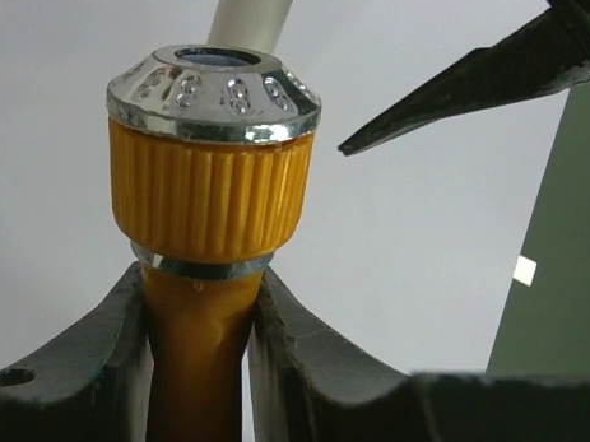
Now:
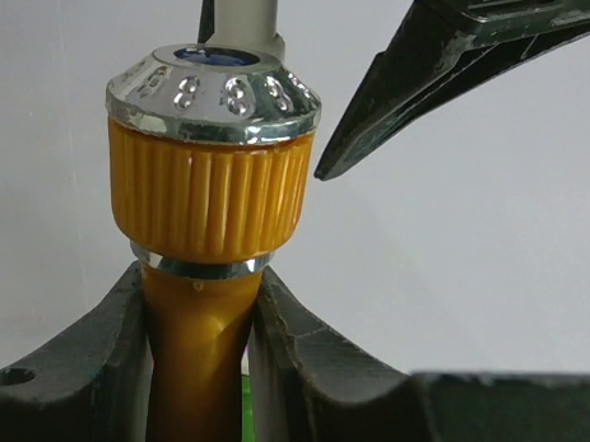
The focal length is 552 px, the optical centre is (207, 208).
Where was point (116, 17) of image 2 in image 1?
out of view
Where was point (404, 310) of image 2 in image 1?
hidden
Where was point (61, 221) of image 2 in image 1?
out of view
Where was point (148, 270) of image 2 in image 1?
on the gripper
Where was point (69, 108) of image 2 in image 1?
out of view
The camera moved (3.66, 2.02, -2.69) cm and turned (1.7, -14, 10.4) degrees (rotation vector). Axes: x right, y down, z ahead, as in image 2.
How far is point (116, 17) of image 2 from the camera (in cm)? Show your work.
Same point in image 1: out of view, so can't triangulate
Estimated depth ≈ 56.0 cm
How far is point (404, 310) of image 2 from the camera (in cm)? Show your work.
Same point in image 1: hidden, so can't triangulate
Estimated depth ≈ 65.7 cm
